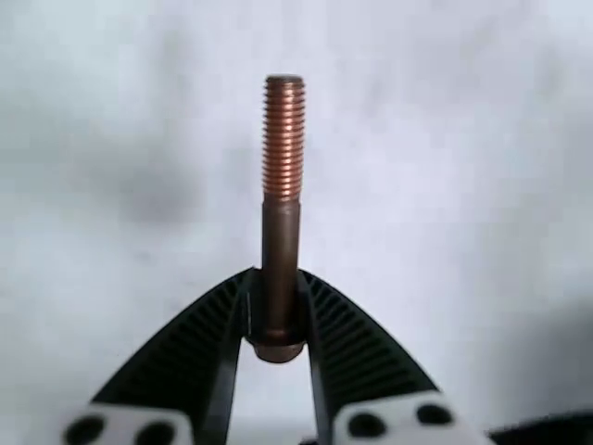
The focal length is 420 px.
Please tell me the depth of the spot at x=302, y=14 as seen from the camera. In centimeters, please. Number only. 13.2
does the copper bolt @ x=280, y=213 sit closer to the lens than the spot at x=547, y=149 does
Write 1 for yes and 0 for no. 1
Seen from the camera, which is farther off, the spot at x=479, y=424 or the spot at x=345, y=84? spot at x=479, y=424
